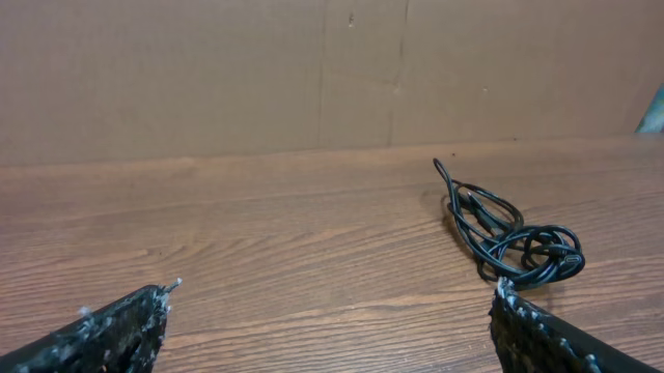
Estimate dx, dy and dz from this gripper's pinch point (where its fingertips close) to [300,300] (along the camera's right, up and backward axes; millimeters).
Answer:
(-30, -73, -223)

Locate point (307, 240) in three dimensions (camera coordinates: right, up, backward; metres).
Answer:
(-0.030, -0.063, -0.398)

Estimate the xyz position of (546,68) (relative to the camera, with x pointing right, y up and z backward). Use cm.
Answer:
(44.1, 24.6, -68.9)

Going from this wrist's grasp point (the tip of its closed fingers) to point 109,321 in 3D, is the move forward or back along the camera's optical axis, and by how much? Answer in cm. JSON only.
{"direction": "back", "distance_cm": 2.3}

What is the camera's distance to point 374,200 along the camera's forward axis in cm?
48.7

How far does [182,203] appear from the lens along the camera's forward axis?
455mm

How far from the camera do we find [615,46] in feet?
2.308

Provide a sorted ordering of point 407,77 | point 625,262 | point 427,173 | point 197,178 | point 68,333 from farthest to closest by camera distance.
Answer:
point 407,77, point 427,173, point 197,178, point 625,262, point 68,333

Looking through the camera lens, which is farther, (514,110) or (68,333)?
(514,110)

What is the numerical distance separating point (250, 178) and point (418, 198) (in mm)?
259

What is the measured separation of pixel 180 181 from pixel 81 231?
5.67 inches

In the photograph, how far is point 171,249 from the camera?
0.374 meters

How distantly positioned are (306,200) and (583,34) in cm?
66.4

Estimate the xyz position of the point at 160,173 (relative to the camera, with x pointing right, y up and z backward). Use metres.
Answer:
(-0.271, 0.022, -0.527)

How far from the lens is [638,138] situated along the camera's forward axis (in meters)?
0.795

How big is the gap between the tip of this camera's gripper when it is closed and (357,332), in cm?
21.7

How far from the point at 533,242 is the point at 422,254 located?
14.1cm

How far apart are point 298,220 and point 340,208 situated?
6.3cm

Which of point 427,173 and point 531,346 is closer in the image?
point 531,346

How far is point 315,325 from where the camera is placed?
0.966 ft

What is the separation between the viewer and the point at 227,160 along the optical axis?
1.905 ft

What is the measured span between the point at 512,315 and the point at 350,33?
0.562 metres

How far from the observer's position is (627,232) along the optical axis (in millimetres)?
446

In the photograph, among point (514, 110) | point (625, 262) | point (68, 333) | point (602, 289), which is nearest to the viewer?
point (68, 333)

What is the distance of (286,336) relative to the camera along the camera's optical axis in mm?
284

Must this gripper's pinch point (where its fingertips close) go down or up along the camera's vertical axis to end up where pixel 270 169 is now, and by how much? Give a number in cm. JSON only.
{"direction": "up", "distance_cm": 6.4}

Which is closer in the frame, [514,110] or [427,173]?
[427,173]
